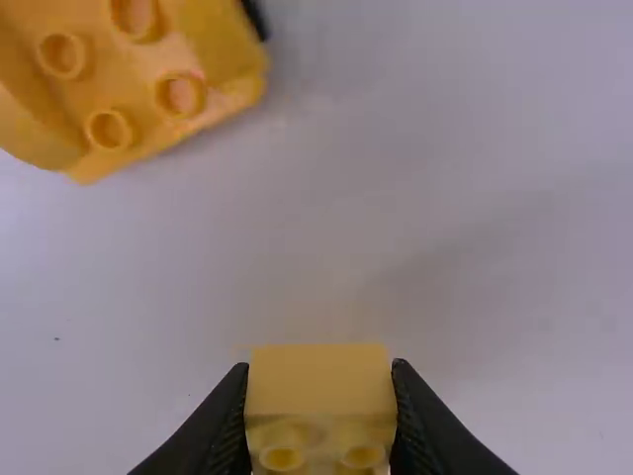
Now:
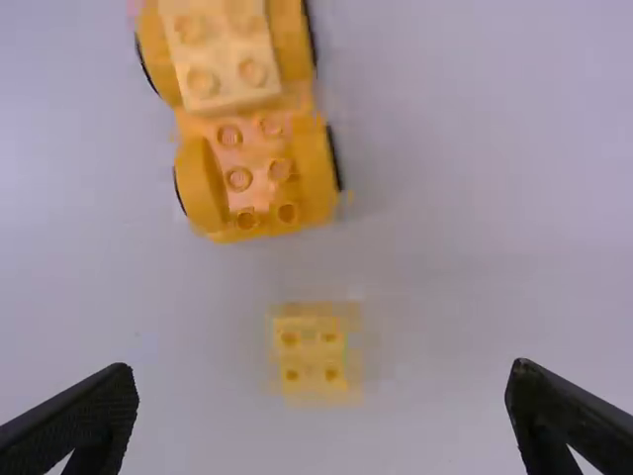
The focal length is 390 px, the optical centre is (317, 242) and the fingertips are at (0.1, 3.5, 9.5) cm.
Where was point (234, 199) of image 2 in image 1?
[76, 94]
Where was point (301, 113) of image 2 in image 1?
out of view
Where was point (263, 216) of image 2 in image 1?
[135, 113]
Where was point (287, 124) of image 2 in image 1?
out of view
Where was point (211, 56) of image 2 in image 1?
out of view
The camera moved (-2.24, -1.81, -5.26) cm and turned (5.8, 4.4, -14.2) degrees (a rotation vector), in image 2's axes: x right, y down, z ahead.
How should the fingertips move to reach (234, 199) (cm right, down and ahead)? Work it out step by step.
In image 1: (76, 94)
Lens distortion: small
With the camera's turn undone = (76, 94) rotated by (-5.8, -4.4, 14.2) degrees = (84, 74)
Shift in x = 84 - 234 = -150 px
Pixels from centre = 84 - 317 = -233 px
Depth = (focal length * move right - pixels from centre * move ahead) / shift = (390 * (-2.24) - (-233) * (-5.26)) / (-150) = (-873.6 - 1225.58) / (-150) = -2099.18 / (-150) = 14.0 cm
Right of the camera = (x - centre x) * depth / focal length = (234 - 317) * 14.0 / 390 = -3.0 cm
Down from the camera = (y - centre y) * depth / focal length = (199 - 242) * 14.0 / 390 = -1.5 cm
From the fingertips = (right, down, depth) - fingertips = (-3.0, -1.5, 14.0) - (0.1, 3.5, 9.5) = (-3.1, -5.0, 4.5) cm
Between the fingers? no
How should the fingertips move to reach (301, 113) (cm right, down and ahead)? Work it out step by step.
In image 1: out of view, so can't triangulate
Depth by eye: about 12.8 cm
Right of the camera = (x - centre x) * depth / focal length = (301 - 317) * 12.8 / 390 = -0.5 cm
Down from the camera = (y - centre y) * depth / focal length = (113 - 242) * 12.8 / 390 = -4.2 cm
From the fingertips = (right, down, depth) - fingertips = (-0.5, -4.2, 12.8) - (0.1, 3.5, 9.5) = (-0.6, -7.7, 3.3) cm
Between the fingers? no
